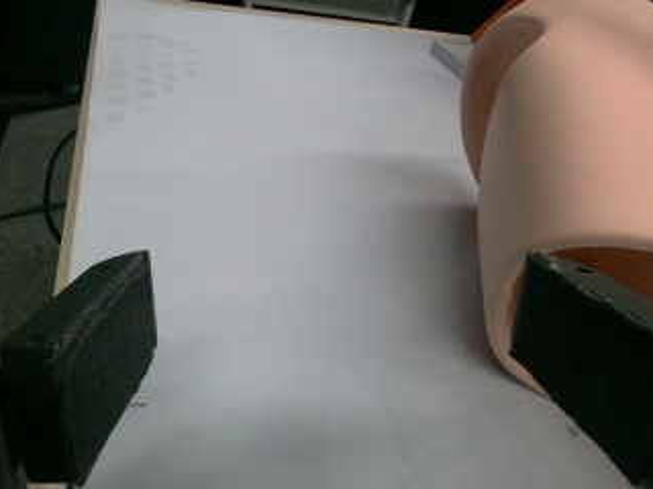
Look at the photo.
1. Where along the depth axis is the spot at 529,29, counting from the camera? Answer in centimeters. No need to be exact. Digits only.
17
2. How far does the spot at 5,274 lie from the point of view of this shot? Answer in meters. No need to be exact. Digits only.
0.80
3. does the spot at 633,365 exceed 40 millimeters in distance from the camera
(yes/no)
Yes.
